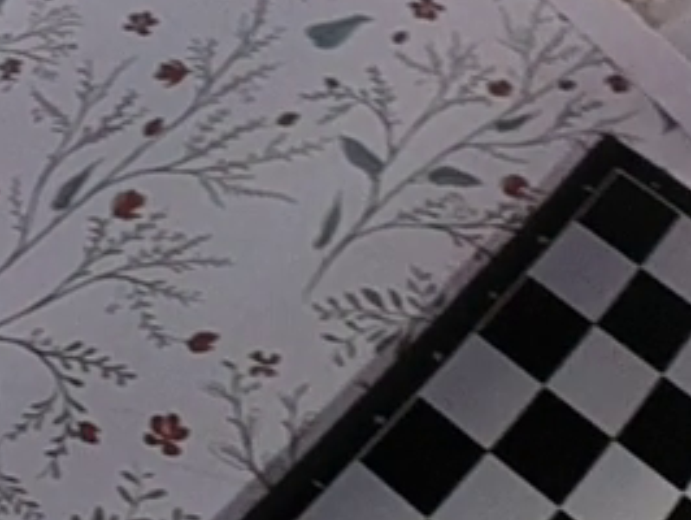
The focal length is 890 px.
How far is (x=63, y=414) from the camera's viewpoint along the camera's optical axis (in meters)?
0.329

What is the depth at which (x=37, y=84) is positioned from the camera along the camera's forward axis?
41.1 centimetres

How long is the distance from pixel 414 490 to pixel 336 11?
0.238 m

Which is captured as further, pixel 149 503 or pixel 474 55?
pixel 474 55

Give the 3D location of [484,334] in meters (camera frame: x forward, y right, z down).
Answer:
(0.318, 0.050, 0.027)

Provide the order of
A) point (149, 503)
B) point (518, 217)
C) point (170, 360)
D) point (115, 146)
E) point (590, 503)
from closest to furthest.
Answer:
point (590, 503), point (149, 503), point (170, 360), point (518, 217), point (115, 146)

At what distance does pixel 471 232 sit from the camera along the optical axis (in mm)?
358

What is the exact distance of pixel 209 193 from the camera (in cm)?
37.4

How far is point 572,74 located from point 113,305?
9.03 inches

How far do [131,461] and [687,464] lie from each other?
0.201 m

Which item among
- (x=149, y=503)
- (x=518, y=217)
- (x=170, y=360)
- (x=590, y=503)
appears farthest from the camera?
(x=518, y=217)

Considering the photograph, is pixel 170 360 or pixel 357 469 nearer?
pixel 357 469

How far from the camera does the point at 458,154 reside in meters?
0.377

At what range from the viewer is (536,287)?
326 millimetres

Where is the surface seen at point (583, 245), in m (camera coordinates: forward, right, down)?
(0.333, 0.091, -0.005)

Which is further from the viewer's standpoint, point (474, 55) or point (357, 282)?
point (474, 55)

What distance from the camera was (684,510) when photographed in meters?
0.281

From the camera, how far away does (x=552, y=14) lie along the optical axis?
414 millimetres

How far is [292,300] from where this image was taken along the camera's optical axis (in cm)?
34.8

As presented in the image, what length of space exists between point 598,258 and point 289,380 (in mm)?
127

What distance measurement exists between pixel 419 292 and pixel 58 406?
0.488 feet

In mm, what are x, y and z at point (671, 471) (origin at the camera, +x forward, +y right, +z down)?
(289, 113, 74)

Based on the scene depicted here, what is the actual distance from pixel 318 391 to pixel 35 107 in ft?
0.652
